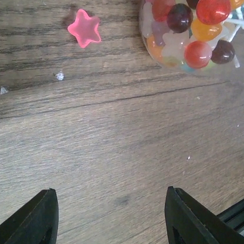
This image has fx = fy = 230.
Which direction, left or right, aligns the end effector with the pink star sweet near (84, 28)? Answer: The answer is left.
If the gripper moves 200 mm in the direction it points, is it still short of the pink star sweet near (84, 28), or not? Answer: No
